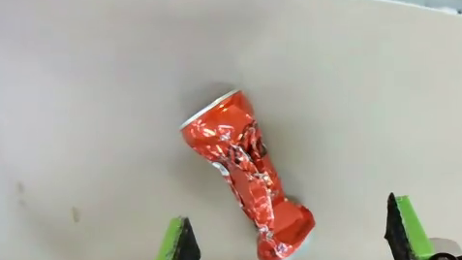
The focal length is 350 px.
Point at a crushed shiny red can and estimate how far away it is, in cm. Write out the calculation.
Pixel: (224, 132)
Endpoints: (207, 106), (297, 249)
Apparent span = sqrt((297 - 207)^2 + (249 - 106)^2) = 169 px
Physical span ≈ 11.2 cm
Distance = focal length * physical span / apparent span = 350 * 11.2 / 169 = 23.2 cm
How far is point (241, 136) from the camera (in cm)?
22.0
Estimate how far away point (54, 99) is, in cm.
24.3
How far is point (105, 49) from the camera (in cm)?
24.6
